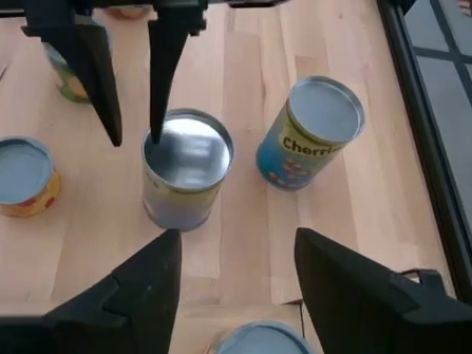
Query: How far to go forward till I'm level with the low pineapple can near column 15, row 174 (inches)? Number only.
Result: 7.0
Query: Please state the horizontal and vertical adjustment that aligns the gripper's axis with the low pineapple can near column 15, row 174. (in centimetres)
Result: 17.6 left, 3.4 down
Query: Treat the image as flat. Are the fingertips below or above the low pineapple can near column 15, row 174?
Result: below
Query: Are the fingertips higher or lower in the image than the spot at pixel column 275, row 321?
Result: higher
